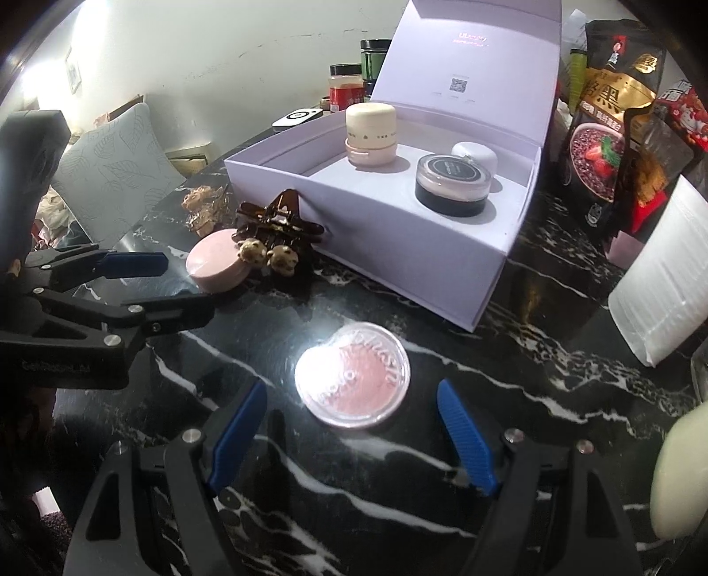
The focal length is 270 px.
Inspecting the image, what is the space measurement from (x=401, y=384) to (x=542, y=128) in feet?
0.97

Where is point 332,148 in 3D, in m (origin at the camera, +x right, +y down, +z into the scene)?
(-0.022, -0.185, 0.280)

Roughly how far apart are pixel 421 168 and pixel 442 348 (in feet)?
0.51

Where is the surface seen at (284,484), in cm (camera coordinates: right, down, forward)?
(-3.2, 8.4, 10.5)

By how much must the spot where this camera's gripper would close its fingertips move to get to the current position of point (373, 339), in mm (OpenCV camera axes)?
(10, -20, 8)

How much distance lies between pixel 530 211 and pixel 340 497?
288 millimetres

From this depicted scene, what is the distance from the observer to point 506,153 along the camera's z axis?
231 mm

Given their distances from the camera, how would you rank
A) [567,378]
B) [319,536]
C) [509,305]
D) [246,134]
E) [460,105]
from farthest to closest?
[246,134]
[460,105]
[509,305]
[567,378]
[319,536]

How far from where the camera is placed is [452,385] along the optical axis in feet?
0.35

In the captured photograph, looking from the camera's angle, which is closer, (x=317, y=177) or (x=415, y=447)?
(x=415, y=447)

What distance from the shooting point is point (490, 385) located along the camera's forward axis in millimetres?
127

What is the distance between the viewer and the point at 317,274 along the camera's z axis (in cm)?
18.1

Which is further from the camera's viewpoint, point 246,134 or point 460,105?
point 246,134

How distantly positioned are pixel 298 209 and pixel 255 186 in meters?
0.06

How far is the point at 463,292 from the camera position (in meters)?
0.13

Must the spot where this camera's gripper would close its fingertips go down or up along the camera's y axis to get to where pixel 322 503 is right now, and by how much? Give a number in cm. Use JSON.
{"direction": "down", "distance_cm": 5.3}

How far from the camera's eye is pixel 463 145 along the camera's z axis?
227mm

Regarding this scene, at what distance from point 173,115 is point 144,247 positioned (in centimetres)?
89.7

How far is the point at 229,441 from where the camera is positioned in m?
0.07

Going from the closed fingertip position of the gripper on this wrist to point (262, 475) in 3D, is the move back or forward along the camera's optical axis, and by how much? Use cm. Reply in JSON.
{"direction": "back", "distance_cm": 2.2}

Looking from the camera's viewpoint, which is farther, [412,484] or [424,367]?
[424,367]

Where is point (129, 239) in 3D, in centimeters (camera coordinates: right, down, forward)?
(-27.4, -8.2, 24.5)

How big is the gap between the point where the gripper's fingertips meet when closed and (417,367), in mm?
35

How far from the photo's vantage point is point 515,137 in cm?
21.0

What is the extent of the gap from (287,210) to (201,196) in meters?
0.10

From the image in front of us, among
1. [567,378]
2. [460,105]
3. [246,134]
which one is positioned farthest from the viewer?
[246,134]

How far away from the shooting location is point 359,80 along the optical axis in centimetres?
34.2
